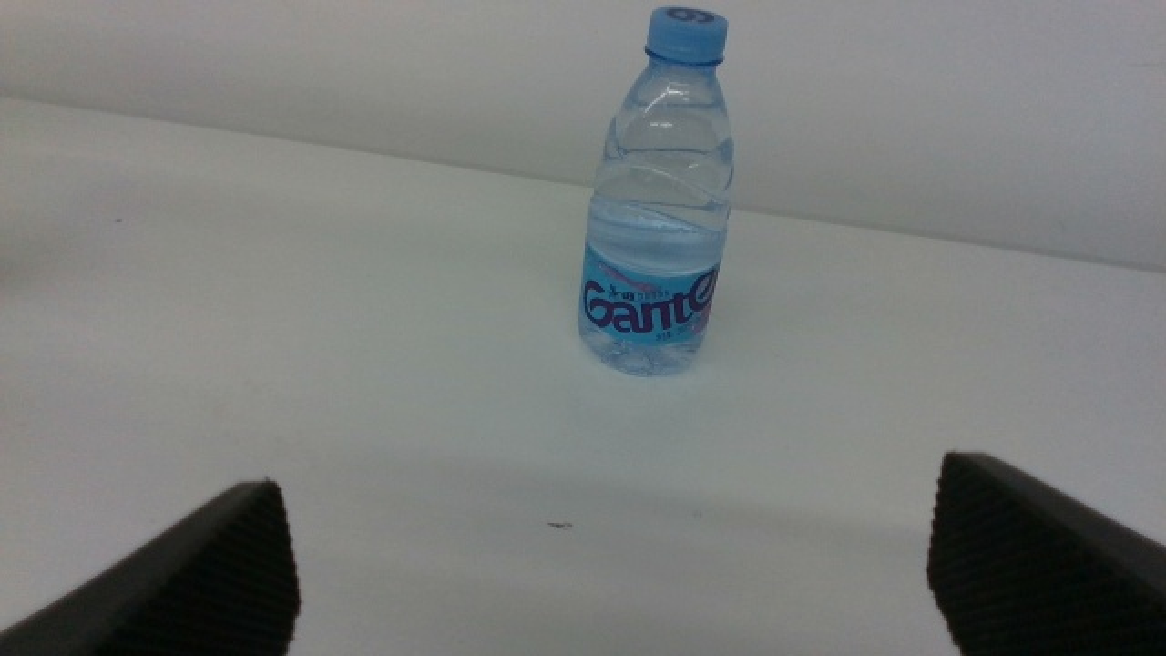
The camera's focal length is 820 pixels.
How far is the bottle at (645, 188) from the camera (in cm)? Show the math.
Real size ≈ 5.8 cm
Edges: (595, 181), (728, 201)
Apparent size = sqrt((728 - 595)^2 + (201 - 181)^2) = 134 px
Depth = focal length * real size / apparent size = 820 * 5.8 / 134 = 35.5 cm
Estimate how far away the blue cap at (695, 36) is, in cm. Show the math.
Real size ≈ 2.9 cm
Edges: (648, 31), (724, 40)
Apparent size = sqrt((724 - 648)^2 + (40 - 31)^2) = 77 px
Depth = focal length * real size / apparent size = 820 * 2.9 / 77 = 30.9 cm
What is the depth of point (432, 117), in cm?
61.4
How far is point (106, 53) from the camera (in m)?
0.616
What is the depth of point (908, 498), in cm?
35.0
